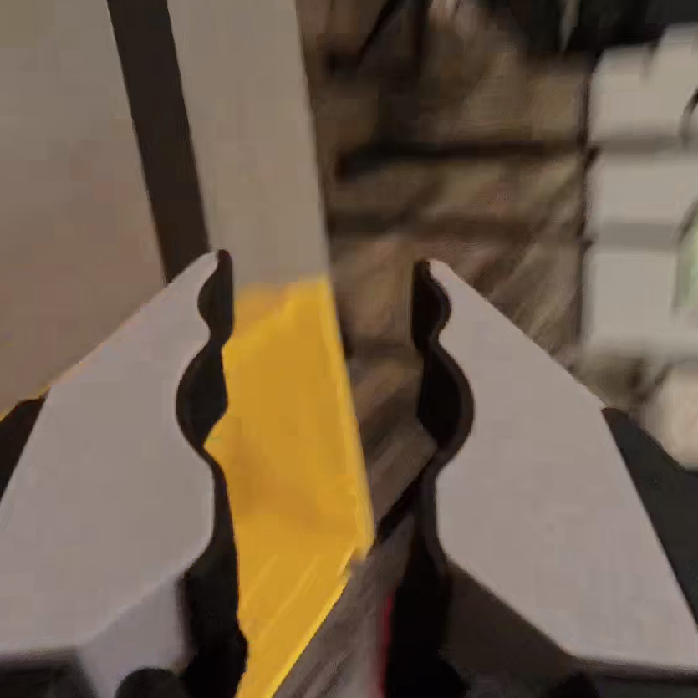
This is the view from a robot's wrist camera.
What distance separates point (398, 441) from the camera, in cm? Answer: About 251 cm.
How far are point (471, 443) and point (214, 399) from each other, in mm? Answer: Just about 41 mm.
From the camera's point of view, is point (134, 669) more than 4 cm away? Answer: yes
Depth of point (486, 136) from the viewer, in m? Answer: Point (486, 136) sits about 2.89 m away.
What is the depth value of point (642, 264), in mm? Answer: 4464 mm or so.
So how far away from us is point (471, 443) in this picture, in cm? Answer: Point (471, 443) sits about 9 cm away.
